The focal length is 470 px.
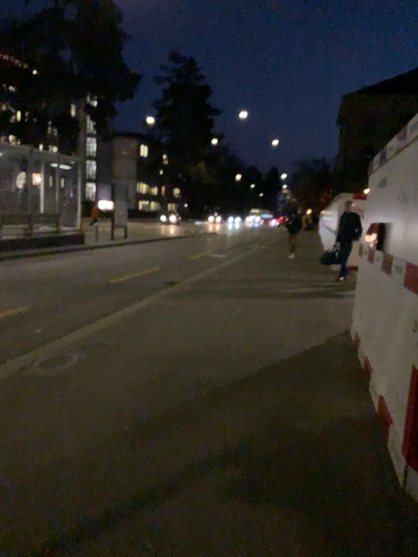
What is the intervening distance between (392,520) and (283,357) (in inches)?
97.3

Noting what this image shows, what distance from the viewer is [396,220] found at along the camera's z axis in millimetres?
3817

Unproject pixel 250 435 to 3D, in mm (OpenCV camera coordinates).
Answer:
(261, 986, 2952)

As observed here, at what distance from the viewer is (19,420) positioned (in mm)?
3014

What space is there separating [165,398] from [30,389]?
40.1 inches

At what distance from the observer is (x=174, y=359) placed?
14.5 ft

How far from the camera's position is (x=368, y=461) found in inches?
107

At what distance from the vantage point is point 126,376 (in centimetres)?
388

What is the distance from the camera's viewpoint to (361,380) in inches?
160

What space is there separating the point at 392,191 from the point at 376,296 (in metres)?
0.89

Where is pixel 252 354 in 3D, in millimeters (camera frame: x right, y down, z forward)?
(435, 762, 4670)

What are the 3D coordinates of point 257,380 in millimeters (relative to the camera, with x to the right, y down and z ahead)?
(402, 857, 3921)

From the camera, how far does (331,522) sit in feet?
7.07

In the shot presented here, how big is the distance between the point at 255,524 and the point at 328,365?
2.52m

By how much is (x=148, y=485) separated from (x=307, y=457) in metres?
0.95

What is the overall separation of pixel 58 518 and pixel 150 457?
0.64 meters

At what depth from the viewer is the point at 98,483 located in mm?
2340

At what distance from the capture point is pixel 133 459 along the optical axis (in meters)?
2.59
